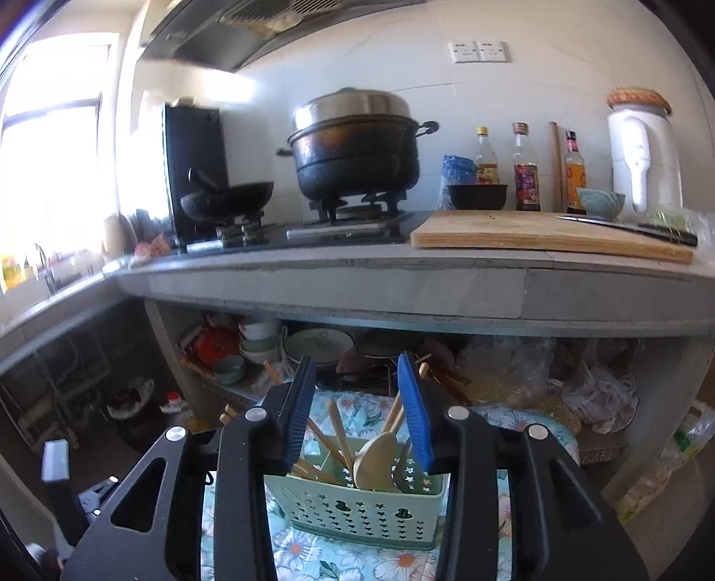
How far off is the spot at [206, 381] from whoever took this picture? Tell me briefly.
Answer: About 31.5 inches.
Let me know whether the spot at [232, 276] is farther from the camera than 30 inches. (yes/no)
Answer: No.
Estimate depth: the spot at [566, 356]. Tell me briefly.
Answer: Looks like 20.7 inches.
